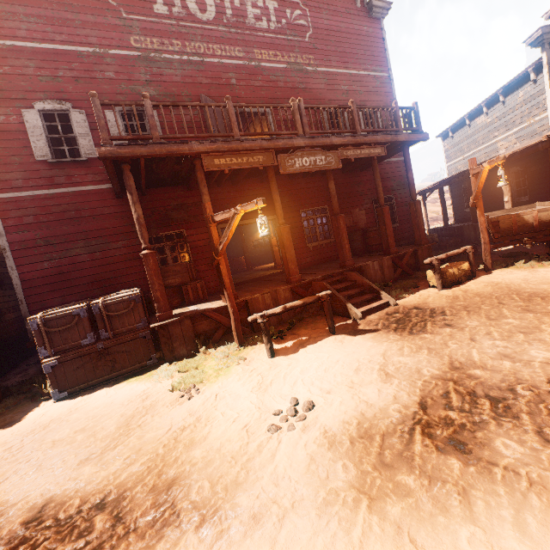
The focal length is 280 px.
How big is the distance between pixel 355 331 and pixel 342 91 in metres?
11.3

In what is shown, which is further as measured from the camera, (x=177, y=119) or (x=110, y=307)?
(x=177, y=119)

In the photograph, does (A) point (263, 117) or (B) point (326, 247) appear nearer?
(B) point (326, 247)

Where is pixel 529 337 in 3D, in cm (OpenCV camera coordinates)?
(378, 92, 407)

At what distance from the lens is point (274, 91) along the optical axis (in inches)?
424

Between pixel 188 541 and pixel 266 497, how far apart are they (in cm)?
67

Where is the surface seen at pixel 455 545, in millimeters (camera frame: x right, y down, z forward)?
(1157, 1736, 1767)

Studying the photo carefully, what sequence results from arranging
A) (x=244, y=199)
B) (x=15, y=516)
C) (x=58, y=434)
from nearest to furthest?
(x=15, y=516) → (x=58, y=434) → (x=244, y=199)

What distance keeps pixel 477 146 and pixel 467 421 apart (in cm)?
1850

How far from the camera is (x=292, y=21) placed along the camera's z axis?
36.5 ft

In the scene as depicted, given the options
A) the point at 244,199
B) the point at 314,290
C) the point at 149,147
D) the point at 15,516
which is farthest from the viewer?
the point at 244,199

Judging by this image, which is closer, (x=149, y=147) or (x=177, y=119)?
(x=149, y=147)

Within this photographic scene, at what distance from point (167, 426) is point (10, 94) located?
9704mm

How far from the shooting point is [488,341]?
4.21 meters

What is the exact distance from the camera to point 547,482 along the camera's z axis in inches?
79.8

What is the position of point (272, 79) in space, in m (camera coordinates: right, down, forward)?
(-0.08, -7.63, 10.73)

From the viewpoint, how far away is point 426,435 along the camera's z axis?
2.70 metres

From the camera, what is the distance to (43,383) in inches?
242

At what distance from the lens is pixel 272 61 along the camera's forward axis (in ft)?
35.3

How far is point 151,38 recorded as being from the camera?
8.93 metres

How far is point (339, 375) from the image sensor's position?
4203 millimetres

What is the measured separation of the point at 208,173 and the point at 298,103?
3.32 m

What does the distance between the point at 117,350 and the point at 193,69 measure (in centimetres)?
940
